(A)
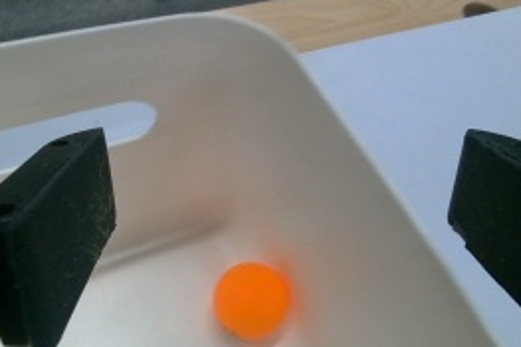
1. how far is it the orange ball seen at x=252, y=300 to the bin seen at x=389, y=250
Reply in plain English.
Best guess: 11.2 cm.
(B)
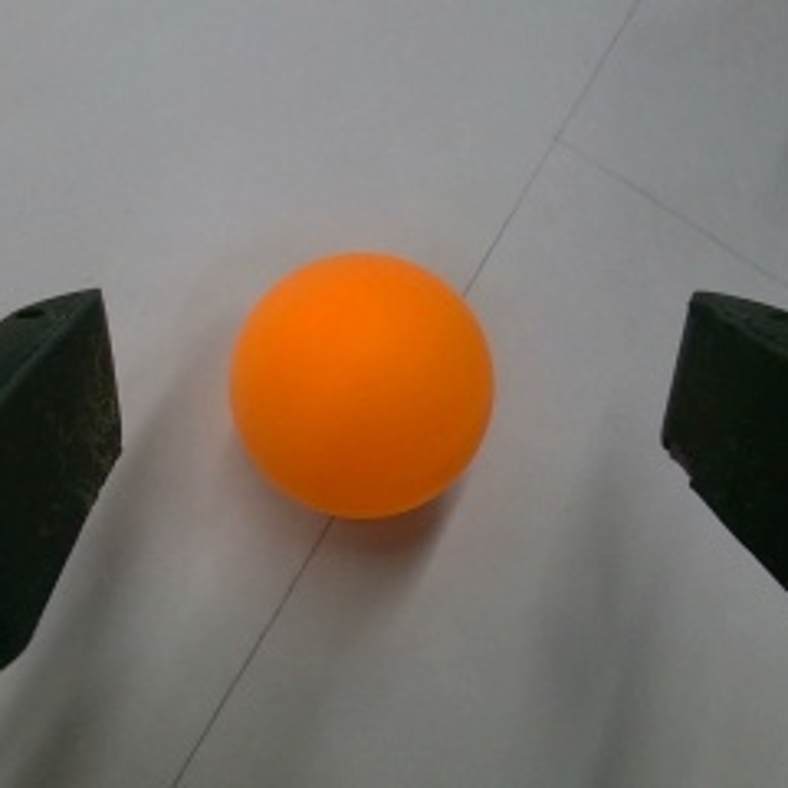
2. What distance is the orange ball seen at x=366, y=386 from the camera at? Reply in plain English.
Roughly 9.2 cm from the viewpoint.
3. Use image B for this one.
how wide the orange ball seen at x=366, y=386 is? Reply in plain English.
Somewhere near 3.7 cm.
